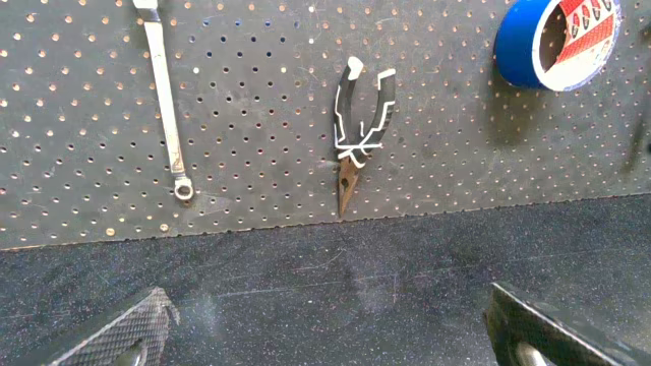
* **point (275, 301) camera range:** 0.28 m
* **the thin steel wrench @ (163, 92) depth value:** 0.29 m
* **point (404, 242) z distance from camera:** 0.36 m
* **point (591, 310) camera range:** 0.29 m
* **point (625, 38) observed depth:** 0.35 m
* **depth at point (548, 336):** 0.08 m
